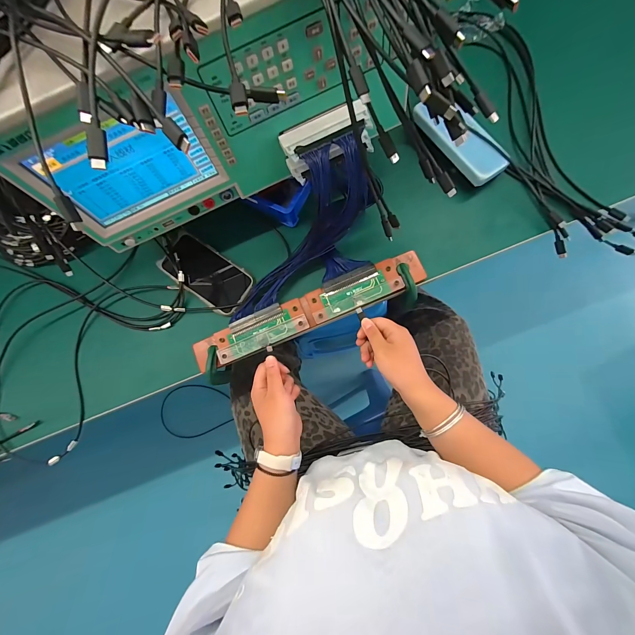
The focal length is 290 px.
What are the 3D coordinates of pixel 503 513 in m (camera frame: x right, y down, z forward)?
(0.159, 0.168, 0.248)

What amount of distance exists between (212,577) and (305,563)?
17.2 centimetres

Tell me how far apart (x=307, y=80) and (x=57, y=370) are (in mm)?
539

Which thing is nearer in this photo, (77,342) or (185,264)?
(77,342)

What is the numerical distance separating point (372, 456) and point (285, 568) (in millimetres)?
145

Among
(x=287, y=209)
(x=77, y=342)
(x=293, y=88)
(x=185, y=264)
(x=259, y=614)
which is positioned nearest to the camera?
(x=259, y=614)

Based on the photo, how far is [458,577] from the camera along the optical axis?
0.671 feet

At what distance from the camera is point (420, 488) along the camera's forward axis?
10.65 inches

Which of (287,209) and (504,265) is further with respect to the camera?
(504,265)

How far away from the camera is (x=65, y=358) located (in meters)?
0.458

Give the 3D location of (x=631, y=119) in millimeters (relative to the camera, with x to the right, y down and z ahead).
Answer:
(752, -474, 692)

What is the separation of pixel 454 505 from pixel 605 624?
0.096 m

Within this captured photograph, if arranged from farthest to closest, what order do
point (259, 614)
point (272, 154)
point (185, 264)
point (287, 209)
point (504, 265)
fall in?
point (504, 265), point (185, 264), point (287, 209), point (272, 154), point (259, 614)

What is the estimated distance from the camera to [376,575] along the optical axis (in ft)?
0.720

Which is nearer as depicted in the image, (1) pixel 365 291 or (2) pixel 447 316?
(1) pixel 365 291

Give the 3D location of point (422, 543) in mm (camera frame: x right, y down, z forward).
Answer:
(84, 181, 231)

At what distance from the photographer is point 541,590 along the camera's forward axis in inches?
7.49

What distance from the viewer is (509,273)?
56.07 inches

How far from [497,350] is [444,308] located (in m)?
1.120

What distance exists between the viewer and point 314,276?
0.470 m

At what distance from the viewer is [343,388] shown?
1.074m

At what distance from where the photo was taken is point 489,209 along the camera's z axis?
1.498 ft

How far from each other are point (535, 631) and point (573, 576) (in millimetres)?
54
